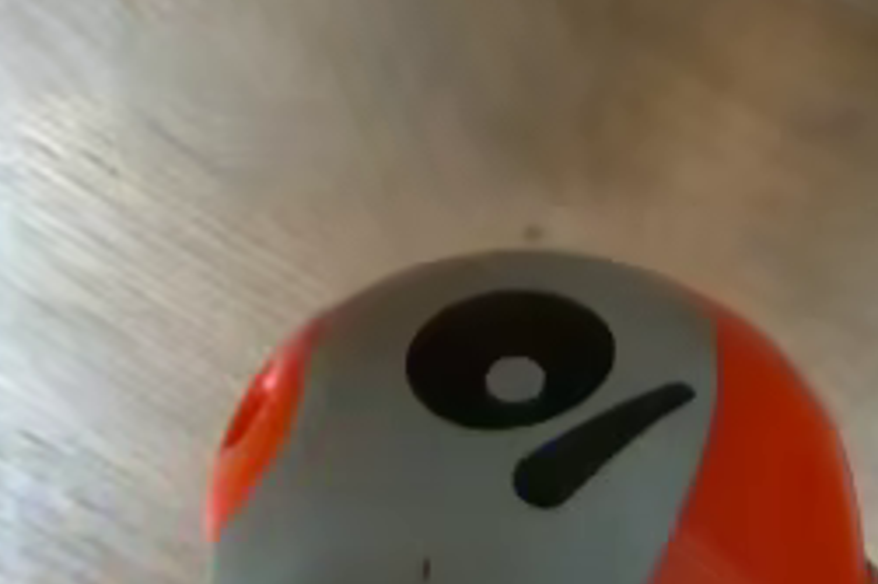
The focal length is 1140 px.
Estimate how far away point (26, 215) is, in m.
0.16
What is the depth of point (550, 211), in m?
0.14
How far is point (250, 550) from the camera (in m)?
0.07
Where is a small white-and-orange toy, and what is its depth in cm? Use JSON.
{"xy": [540, 533], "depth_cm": 6.6}
